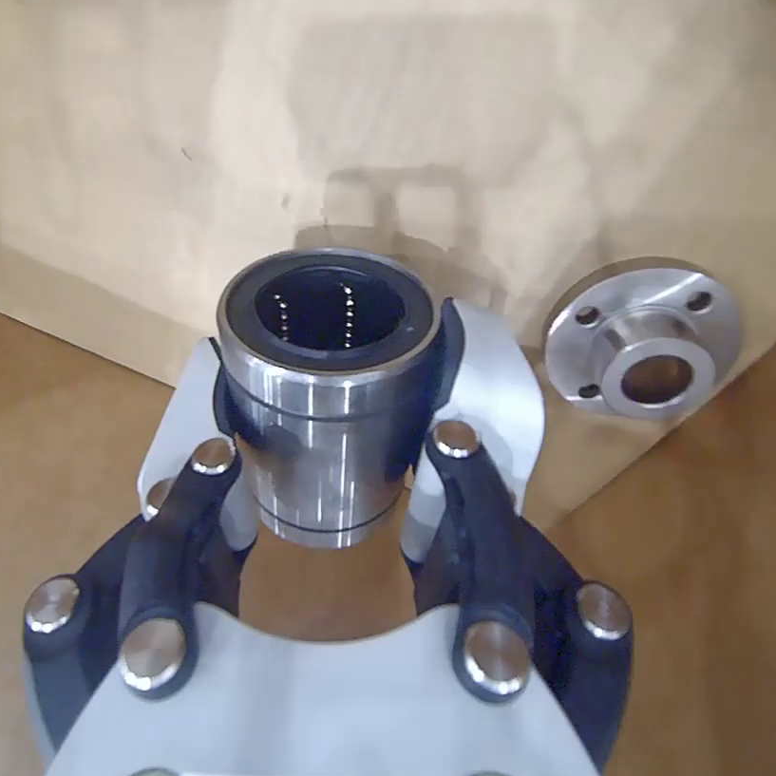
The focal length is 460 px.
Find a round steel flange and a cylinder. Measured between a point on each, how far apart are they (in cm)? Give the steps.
Round steel flange: pixel (639, 340), depth ~ 12.7 cm
Cylinder: pixel (327, 337), depth ~ 12.4 cm
Offset in the image plane ~ 9.0 cm
Depth offset = 12.7 - 12.4 = 0.3 cm
Straight-line distance = sqrt(offset in the image plane**2 + depth offset**2) = sqrt(9.0**2 + 0.3**2) = 9.0 cm
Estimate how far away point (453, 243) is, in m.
0.140
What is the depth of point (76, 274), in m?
0.183
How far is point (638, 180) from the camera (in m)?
0.117
